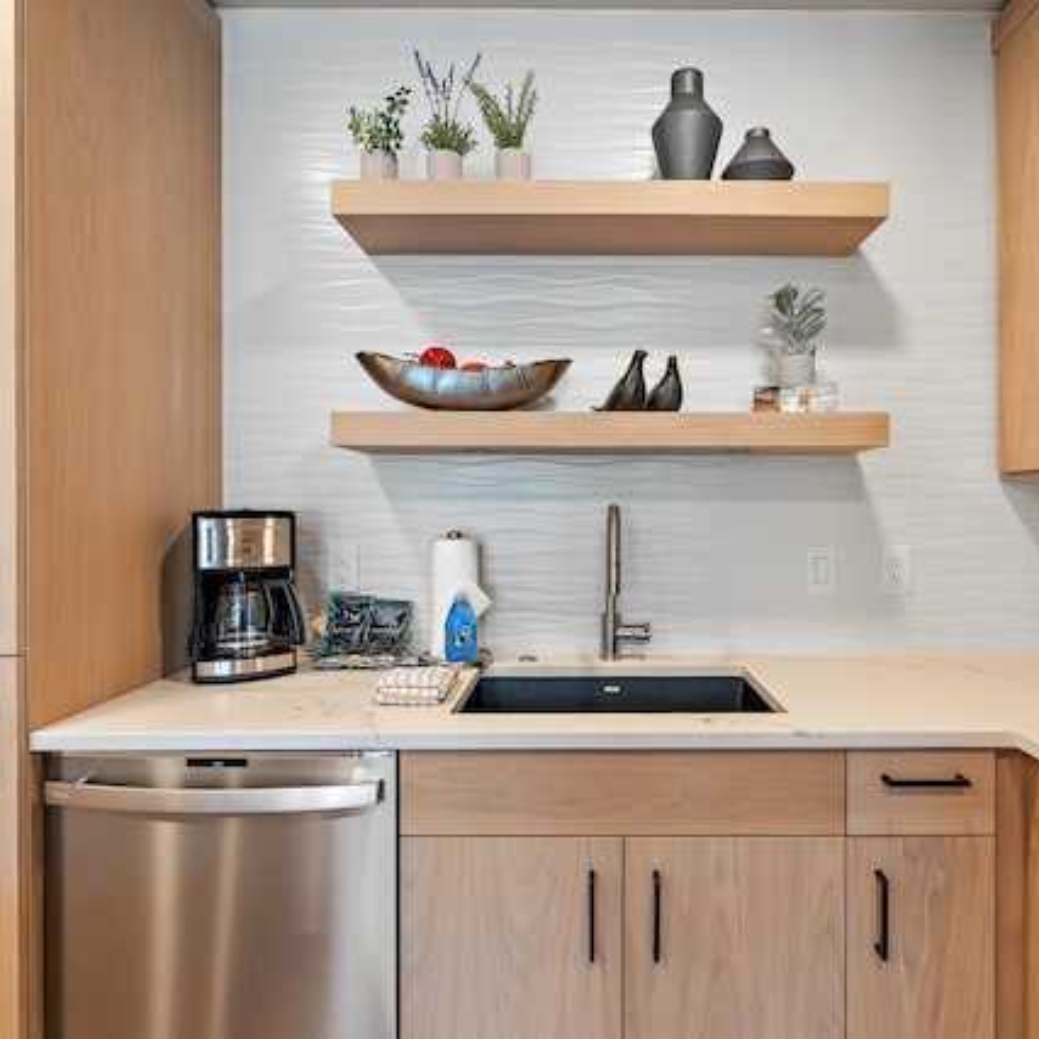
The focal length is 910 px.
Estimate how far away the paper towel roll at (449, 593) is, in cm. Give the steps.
Edges: (462, 531), (460, 664)
Actual size ≈ 29.5 cm
Apparent size = √((462 - 460)² + (664 - 531)²) = 133 px
Depth = focal length · actual size / apparent size = 910 · 29.5 / 133 = 201.8 cm
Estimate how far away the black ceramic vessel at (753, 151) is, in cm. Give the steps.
Edges: (721, 172), (795, 172)
Actual size ≈ 15.5 cm
Apparent size = 795 - 721 = 74 px
Depth = focal length · actual size / apparent size = 910 · 15.5 / 74 = 190.6 cm
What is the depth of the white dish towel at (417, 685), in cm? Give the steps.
Edges: (375, 685), (454, 685)
Actual size ≈ 14.7 cm
Apparent size = 454 - 375 = 79 px
Depth = focal length · actual size / apparent size = 910 · 14.7 / 79 = 169.3 cm
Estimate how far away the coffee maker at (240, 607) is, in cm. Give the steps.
Edges: (246, 509), (246, 681)
Actual size ≈ 35.6 cm
Apparent size = 681 - 509 = 172 px
Depth = focal length · actual size / apparent size = 910 · 35.6 / 172 = 188.3 cm
